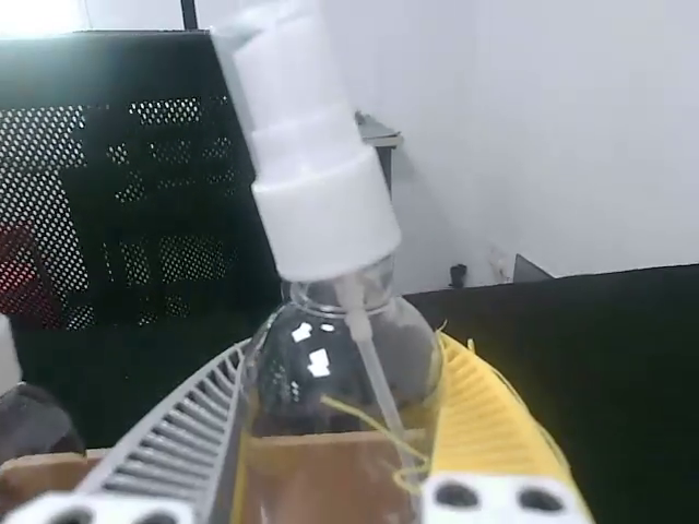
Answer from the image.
The depth at the point at column 480, row 463 is 8.4 centimeters.
Of the point at column 331, row 266 and the point at column 549, row 358, the one sitting further away is the point at column 549, row 358.
The depth at the point at column 664, row 133 is 77.1 centimeters.
Comparing how far the point at column 348, row 18 and the point at column 678, row 455 are from the camera, the nearer is the point at column 678, row 455.
distance from the point at column 549, row 358 to the point at column 348, row 18 is roughly 161.5 centimeters
Between the point at column 678, row 455 and the point at column 480, row 463, the distance is 23.8 centimeters.
